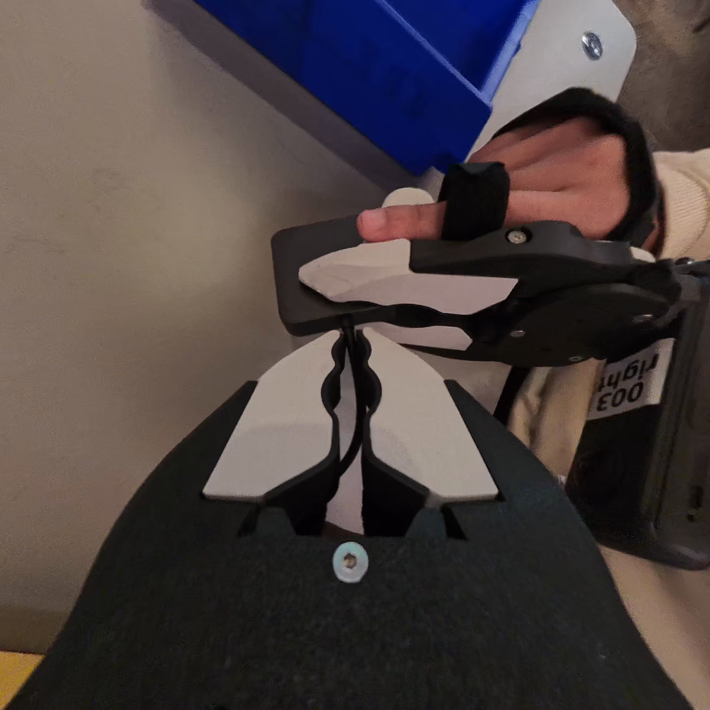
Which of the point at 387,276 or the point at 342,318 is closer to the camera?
the point at 387,276

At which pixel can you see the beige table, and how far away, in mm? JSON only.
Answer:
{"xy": [115, 230], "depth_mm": 216}

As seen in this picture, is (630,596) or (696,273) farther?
(630,596)

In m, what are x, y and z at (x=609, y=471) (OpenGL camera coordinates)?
(0.091, -0.042, -0.107)

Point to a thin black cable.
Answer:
(360, 411)

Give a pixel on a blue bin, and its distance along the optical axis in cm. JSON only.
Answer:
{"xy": [384, 77], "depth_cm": 21.3}

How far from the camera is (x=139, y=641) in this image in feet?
0.135

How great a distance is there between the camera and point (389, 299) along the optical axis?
131 mm

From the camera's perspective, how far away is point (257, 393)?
9.0 cm

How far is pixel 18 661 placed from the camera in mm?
191

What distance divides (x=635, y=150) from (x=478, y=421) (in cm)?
12.4

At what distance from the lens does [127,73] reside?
21.9 cm

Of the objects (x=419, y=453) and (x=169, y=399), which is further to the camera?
(x=169, y=399)

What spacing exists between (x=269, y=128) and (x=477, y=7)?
0.861 ft

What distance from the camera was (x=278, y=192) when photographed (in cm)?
25.2

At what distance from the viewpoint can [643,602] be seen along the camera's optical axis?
27.7 cm

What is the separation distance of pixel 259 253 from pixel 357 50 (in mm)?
156

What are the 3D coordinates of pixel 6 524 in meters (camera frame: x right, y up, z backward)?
(-0.230, -0.112, -0.196)

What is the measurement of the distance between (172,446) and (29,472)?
0.085 m

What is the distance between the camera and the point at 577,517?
0.059 m

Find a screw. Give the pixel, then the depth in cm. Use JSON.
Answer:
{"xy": [591, 44], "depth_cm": 36.6}

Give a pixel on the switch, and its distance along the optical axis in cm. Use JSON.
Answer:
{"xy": [286, 269], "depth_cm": 14.9}
